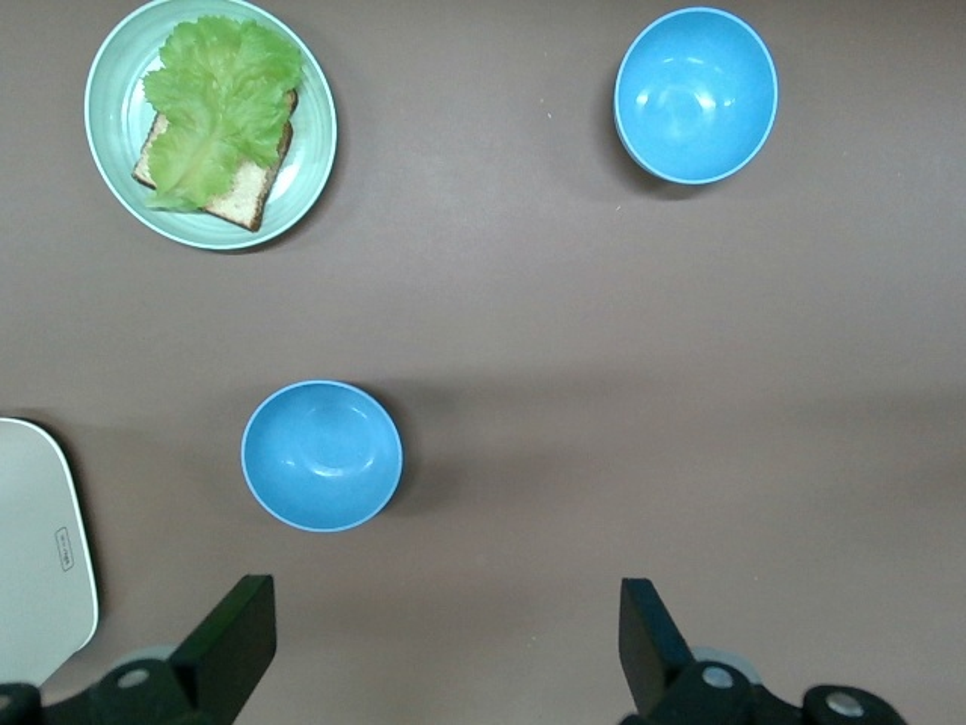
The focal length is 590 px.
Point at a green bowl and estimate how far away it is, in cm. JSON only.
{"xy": [118, 114], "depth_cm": 47.9}
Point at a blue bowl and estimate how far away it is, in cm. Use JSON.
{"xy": [696, 94], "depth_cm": 50.5}
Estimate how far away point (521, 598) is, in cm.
58.6
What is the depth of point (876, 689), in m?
0.628
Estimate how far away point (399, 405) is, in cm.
54.6
